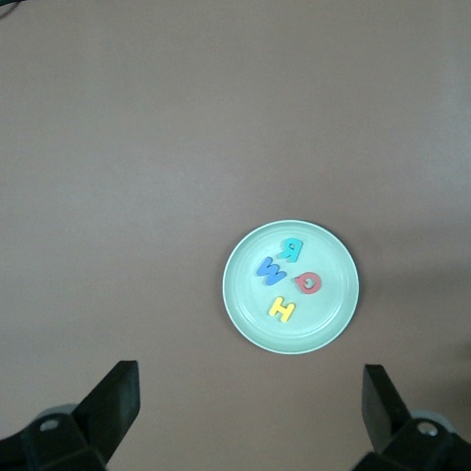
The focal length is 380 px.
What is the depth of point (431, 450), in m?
0.096
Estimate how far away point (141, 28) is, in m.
0.567
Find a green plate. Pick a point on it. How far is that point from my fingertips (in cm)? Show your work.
Where the fingertips would meet: at (252, 383), depth ≈ 16.4 cm
Green plate: at (324, 309), depth ≈ 57.7 cm
Ahead = object depth - fingertip depth = 57.7 - 16.4 = 41.3 cm
Right of the fingertips ≈ 8.4 cm
Down from the fingertips ≈ 4.4 cm
Distance = √(ahead² + right² + down²) = √(41.3² + 8.4² + 4.4²) = 42.4 cm
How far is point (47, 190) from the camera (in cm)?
59.0
